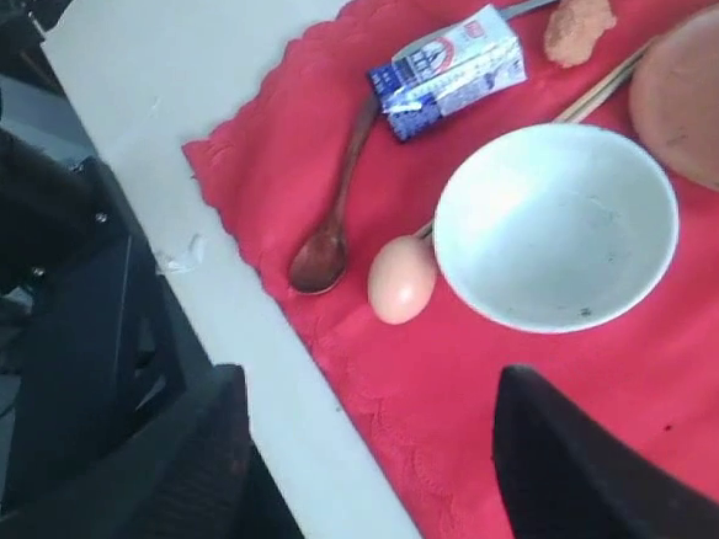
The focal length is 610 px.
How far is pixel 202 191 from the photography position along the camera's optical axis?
0.515 meters

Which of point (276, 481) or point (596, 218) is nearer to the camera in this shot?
point (596, 218)

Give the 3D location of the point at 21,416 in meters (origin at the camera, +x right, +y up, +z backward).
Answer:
(-0.277, -0.120, -0.514)

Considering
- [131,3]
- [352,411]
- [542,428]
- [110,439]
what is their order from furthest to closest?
[131,3], [110,439], [352,411], [542,428]

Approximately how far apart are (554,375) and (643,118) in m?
0.171

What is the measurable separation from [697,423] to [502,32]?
0.266 m

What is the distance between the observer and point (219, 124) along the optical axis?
0.543 metres

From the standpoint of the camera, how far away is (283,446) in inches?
15.99

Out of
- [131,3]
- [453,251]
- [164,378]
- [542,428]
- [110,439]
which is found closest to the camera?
[542,428]

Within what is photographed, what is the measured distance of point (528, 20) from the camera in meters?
0.456

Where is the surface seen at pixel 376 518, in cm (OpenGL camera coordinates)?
(1.0, -14.6, -36.6)

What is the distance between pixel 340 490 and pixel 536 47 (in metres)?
0.337

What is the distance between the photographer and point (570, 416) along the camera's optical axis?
0.096 meters

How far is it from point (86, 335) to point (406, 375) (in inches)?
11.02

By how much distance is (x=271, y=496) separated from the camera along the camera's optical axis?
1.307 ft

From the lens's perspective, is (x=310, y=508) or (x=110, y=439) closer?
(x=310, y=508)

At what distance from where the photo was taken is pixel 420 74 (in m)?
0.413

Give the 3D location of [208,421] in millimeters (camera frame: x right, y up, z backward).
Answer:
(-23, -23, -94)

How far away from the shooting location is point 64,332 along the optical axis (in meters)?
0.511

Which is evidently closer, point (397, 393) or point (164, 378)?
point (397, 393)

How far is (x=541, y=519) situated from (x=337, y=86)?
45.1 centimetres

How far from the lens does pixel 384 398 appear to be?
1.263 ft

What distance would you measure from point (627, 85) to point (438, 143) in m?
0.131
